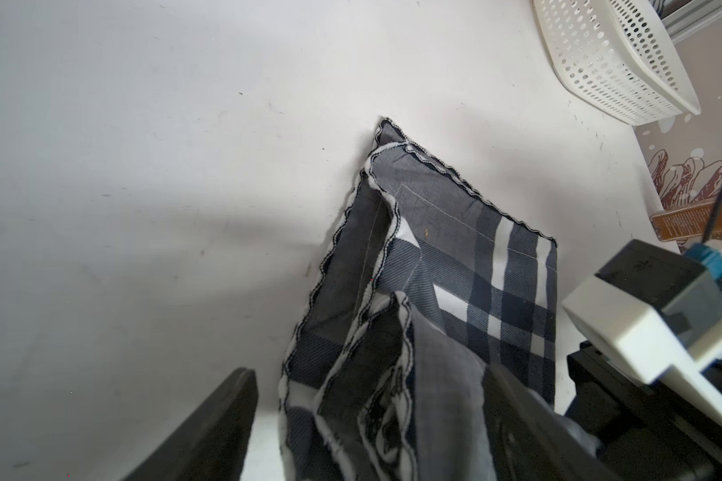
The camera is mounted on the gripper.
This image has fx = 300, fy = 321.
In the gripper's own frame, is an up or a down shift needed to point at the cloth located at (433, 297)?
down
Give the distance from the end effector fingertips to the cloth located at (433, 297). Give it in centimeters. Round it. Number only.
10
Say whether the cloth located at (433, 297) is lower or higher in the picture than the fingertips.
higher
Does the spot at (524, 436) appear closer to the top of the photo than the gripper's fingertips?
no
